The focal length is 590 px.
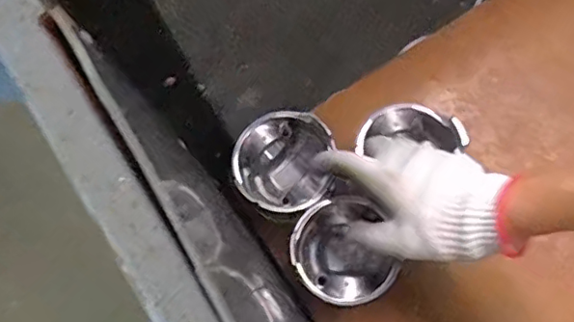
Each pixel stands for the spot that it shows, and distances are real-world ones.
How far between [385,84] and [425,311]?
222mm

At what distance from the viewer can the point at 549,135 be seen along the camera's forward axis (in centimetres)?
57.9

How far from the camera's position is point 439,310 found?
54.4 cm

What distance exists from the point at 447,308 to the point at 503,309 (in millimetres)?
50

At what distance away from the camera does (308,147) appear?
1.826 ft

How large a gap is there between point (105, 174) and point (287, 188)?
36.7 centimetres

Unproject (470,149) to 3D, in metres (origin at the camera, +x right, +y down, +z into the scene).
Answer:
(0.181, -0.011, 0.584)

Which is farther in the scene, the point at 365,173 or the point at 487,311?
the point at 487,311

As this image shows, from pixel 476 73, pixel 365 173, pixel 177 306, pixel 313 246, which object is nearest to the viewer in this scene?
pixel 177 306

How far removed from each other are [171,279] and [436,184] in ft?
0.930

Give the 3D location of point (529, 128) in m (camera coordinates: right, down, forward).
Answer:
(0.238, -0.032, 0.582)

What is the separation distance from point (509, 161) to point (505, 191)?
0.624 feet

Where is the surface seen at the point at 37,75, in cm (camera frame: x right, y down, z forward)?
(-9.1, -3.1, 21.5)

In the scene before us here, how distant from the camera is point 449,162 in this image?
46.2 centimetres

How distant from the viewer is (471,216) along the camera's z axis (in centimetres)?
40.3

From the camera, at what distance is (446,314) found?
54.3cm

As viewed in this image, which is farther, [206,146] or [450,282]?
[206,146]

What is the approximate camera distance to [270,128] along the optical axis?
53.2 cm

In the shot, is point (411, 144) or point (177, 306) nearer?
point (177, 306)

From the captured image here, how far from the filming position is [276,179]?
22.47 inches

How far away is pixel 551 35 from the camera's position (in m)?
0.590

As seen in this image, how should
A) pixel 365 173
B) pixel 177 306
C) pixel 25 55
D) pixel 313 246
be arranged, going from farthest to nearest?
pixel 313 246 → pixel 365 173 → pixel 25 55 → pixel 177 306
